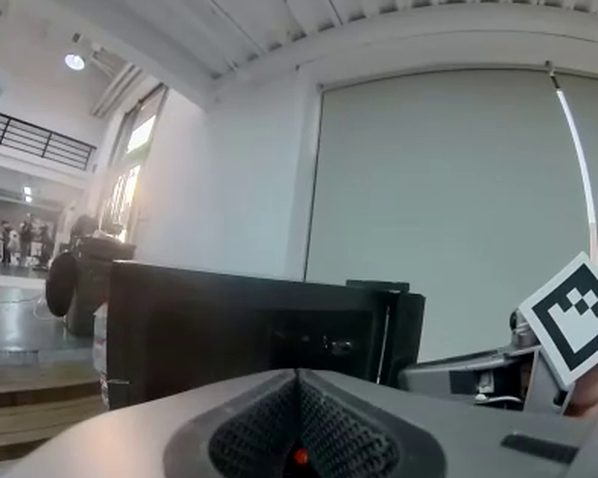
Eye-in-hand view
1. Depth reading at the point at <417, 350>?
Measured from the camera, the point at <417, 350> is 0.3 m away.
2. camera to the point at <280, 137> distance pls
In this image, the depth of the point at <280, 137> is roughly 1.7 m.
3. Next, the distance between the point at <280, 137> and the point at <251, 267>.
The real-world distance between the point at <280, 137> and the point at <251, 267> is approximately 1.0 m.
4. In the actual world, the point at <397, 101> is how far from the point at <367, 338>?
Straight-line distance, the point at <397, 101> to the point at <367, 338>: 1.8 m.
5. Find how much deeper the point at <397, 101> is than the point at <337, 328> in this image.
The point at <397, 101> sits deeper in the scene than the point at <337, 328>, by 1.2 m.
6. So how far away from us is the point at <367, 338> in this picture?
Looking through the camera, the point at <367, 338> is about 0.3 m away.
